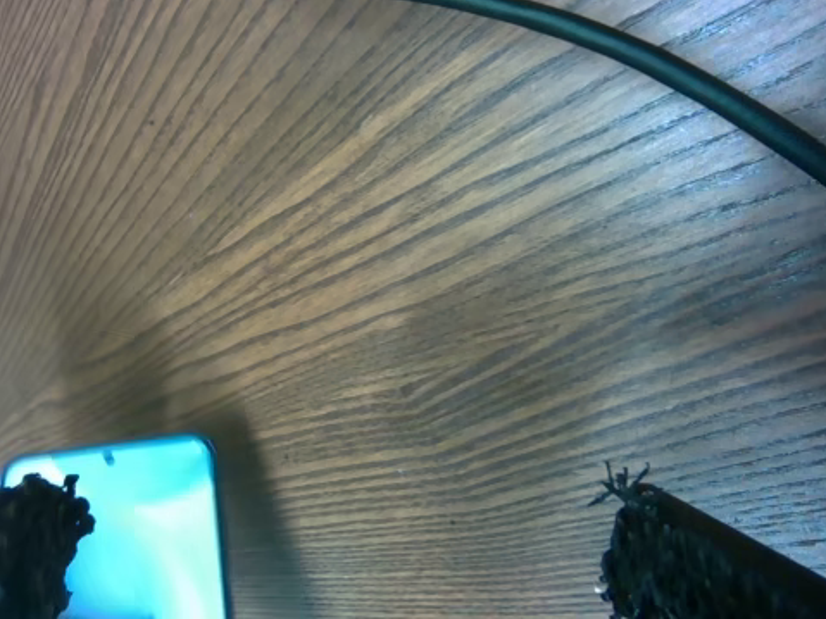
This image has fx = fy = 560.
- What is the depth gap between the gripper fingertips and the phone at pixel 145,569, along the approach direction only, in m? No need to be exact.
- About 0.07 meters along the axis.
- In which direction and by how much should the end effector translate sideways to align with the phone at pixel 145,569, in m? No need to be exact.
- 0.07 meters left, approximately.
